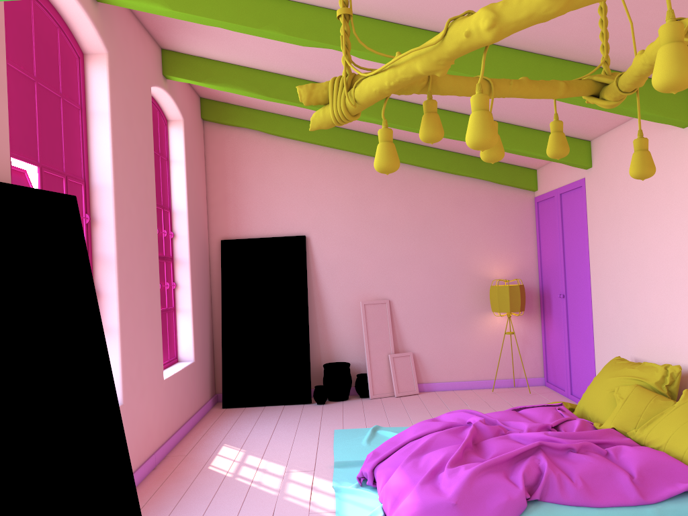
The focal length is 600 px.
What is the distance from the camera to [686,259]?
467cm

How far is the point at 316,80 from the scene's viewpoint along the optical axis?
246 inches

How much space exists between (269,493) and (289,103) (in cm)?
391

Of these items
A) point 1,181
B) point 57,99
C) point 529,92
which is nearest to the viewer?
point 529,92

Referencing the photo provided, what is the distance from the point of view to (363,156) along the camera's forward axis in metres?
8.16

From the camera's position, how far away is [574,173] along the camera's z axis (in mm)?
6785

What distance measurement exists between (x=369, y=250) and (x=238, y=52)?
3265 mm

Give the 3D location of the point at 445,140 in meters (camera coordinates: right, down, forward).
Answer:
(1.28, -1.58, 7.52)

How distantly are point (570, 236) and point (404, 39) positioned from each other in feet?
11.9

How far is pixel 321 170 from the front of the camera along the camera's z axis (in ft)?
26.8

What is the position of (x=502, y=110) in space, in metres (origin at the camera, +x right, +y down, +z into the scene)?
(1.58, -1.54, 5.93)

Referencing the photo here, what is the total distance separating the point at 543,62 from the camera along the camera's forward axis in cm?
448

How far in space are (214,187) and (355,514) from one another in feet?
17.2

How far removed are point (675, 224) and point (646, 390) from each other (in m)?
1.35

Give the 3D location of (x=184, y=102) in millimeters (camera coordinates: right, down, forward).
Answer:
(-1918, -1953, 7163)

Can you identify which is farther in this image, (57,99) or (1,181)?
(57,99)

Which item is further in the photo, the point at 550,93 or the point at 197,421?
the point at 197,421

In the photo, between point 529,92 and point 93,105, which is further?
point 93,105

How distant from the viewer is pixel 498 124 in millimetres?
6300

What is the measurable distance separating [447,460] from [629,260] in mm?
2874

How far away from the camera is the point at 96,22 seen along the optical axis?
4565 millimetres

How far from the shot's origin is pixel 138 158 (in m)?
5.40

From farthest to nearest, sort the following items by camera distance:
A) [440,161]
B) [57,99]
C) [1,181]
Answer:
[440,161] > [57,99] > [1,181]
